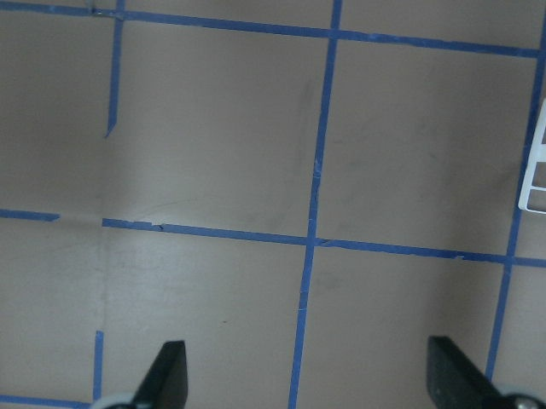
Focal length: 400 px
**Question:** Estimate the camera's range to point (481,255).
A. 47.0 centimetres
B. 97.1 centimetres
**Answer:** A

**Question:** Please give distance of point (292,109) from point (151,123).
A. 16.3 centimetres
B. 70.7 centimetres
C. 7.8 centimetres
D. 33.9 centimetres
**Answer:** A

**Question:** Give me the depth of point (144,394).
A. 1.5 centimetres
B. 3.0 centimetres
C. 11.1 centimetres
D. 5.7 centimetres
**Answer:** C

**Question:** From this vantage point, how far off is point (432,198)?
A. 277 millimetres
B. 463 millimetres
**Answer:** B

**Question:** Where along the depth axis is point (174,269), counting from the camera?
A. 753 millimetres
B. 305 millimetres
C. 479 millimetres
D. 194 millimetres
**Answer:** C

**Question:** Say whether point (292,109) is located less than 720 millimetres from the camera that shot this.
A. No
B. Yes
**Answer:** B

